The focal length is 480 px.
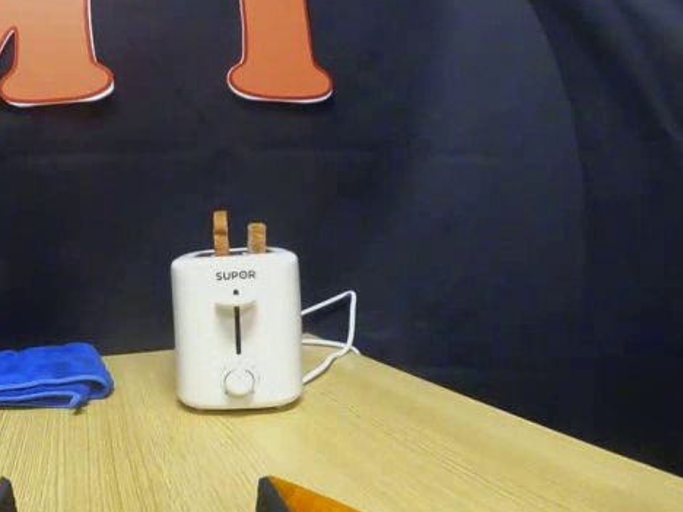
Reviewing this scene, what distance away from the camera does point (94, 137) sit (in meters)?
0.544

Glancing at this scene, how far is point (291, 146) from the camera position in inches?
27.02

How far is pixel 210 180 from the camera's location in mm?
634

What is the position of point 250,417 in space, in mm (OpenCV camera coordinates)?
(-77, 171, 409)

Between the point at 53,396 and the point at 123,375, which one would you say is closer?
the point at 53,396

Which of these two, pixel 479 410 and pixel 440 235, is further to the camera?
pixel 440 235

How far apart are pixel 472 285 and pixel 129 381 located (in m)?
0.544

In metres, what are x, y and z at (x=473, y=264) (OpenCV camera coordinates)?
(0.221, 0.012, 0.747)

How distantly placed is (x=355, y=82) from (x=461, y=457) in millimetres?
621

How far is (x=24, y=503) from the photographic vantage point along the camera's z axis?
0.692 ft

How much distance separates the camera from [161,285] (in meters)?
0.618

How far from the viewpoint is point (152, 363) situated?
1.851ft

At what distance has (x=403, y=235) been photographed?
78.7 centimetres

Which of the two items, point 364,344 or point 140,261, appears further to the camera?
point 364,344

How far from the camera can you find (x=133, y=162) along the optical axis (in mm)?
576

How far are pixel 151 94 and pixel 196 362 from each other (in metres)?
0.421

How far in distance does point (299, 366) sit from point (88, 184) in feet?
1.264
